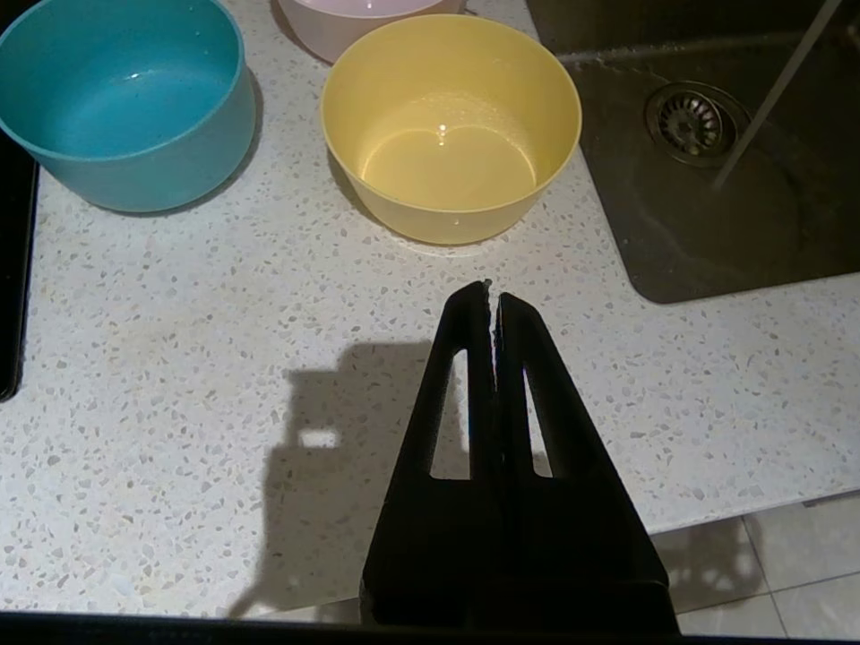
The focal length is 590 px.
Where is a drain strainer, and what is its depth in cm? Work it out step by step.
Pixel: (692, 115)
Edge pixels: (651, 96), (732, 145)
Size in pixels = √((732 − 651)² + (145 − 96)²) = 95 px
Real size ≈ 5.7 cm
Distance from the camera = focal length × real size ÷ size in pixels = 590 × 5.7 ÷ 95 = 35.4 cm
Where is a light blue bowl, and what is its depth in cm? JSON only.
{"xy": [119, 79], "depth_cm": 32.9}
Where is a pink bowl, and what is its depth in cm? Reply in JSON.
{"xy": [318, 30], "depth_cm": 32.4}
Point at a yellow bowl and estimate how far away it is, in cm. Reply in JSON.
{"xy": [450, 101], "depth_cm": 33.4}
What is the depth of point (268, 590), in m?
0.24
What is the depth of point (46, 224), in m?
0.30
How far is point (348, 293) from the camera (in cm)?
29.3
